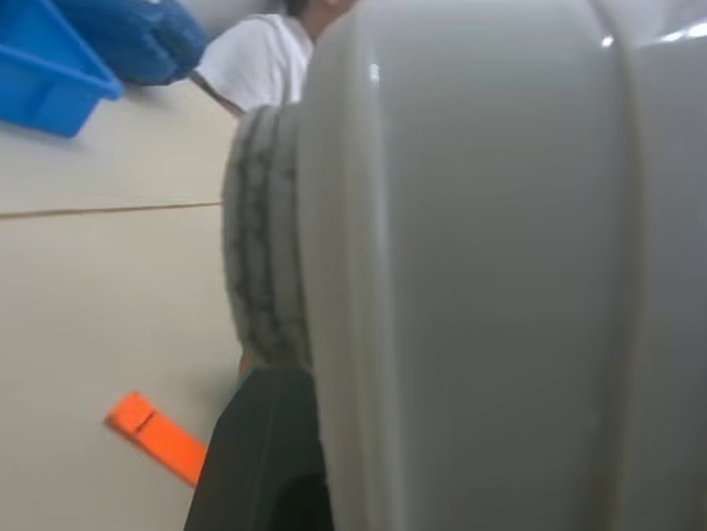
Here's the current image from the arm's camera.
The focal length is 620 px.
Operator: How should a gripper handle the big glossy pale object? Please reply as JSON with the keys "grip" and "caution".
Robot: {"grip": "Hold it gently but firmly around its rounded body or by the ridged end.", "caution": "The shiny surface looks smooth and may slip, so lift slowly."}
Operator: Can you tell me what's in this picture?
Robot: A large, glossy whitish-grey rounded object with a ridged end fills the right side of the view, above a pale surface with an orange strip, a blue bin and part of a person in a white top in the background.
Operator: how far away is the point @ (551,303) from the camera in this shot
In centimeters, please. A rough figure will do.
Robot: roughly 5 centimetres
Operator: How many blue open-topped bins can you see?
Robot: Just one.
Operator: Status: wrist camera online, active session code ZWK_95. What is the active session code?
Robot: The active session code is ZWK_95.
